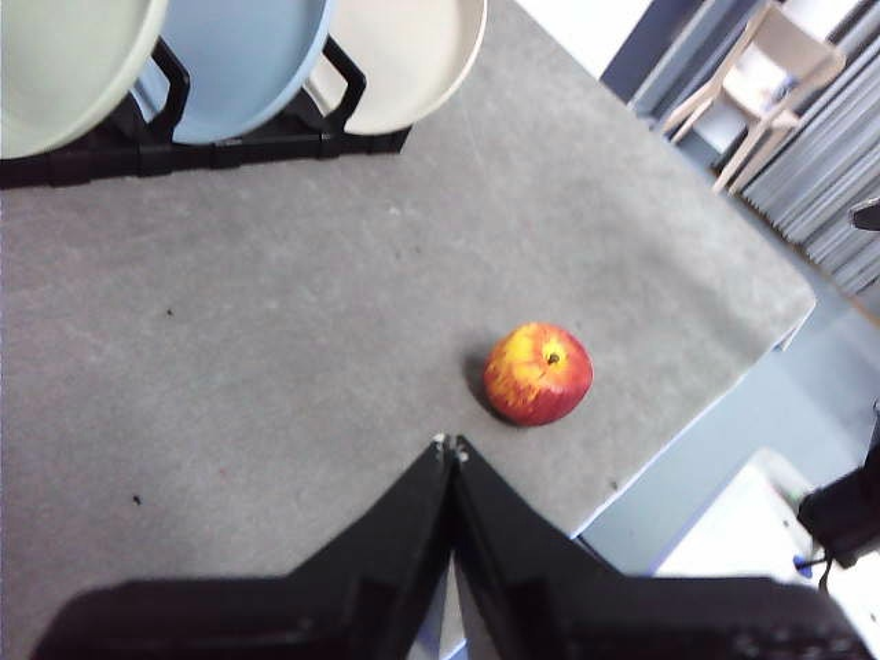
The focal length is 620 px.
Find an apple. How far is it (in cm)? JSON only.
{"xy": [539, 367], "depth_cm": 42.1}
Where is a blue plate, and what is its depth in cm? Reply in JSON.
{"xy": [249, 54], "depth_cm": 43.0}
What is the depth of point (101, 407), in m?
0.330
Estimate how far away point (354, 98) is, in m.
0.528
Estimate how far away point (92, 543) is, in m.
0.291
